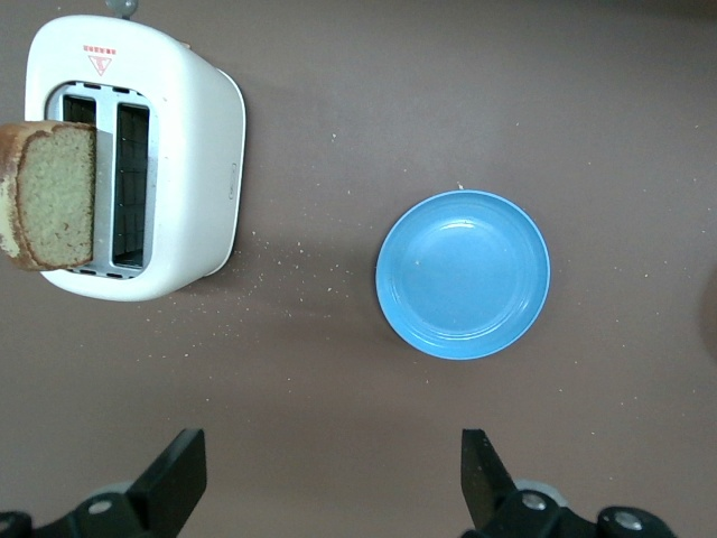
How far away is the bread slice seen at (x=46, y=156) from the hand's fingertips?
Around 27.9 centimetres.
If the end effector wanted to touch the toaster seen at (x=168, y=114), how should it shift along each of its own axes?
13.8 centimetres to the left, 16.8 centimetres up, 18.0 centimetres forward.
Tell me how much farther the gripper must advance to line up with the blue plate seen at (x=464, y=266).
Around 35.2 centimetres.
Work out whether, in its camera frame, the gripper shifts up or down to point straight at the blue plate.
Up.
